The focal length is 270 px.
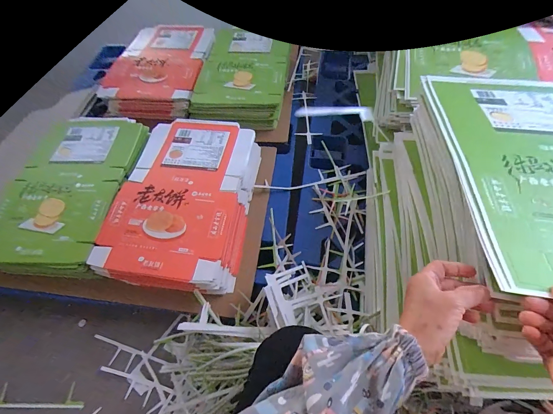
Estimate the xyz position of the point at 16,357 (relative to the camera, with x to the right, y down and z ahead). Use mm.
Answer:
(-718, 414, 751)

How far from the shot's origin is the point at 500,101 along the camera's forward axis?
52.5 cm

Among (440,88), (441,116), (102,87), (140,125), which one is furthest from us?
(102,87)

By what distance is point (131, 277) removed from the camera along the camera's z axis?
0.69 meters

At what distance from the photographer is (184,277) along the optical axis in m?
0.72

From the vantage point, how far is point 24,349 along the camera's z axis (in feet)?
2.48

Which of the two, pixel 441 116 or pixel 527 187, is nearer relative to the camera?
pixel 527 187

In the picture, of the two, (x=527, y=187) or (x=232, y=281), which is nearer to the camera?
(x=527, y=187)

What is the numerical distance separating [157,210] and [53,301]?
0.43 metres

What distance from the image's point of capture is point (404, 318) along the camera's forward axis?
303 mm

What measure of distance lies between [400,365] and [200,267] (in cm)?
41.9

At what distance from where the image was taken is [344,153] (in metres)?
0.92

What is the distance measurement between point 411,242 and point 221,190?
0.43 m

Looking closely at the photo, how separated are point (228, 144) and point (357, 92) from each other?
0.56 m

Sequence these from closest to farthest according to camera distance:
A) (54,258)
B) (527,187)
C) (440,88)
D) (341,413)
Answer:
(341,413), (527,187), (440,88), (54,258)

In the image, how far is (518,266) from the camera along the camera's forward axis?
0.31 meters

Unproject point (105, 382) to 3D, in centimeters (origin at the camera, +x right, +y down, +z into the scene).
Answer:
(-49.7, 51.0, 79.2)

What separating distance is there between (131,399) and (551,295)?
35.18 inches

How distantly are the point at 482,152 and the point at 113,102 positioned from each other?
3.473ft

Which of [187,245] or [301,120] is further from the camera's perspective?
[301,120]

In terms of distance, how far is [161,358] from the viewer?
2.542 ft

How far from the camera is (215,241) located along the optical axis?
609 mm

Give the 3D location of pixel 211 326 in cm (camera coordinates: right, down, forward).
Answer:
(-14.3, 26.3, 59.7)
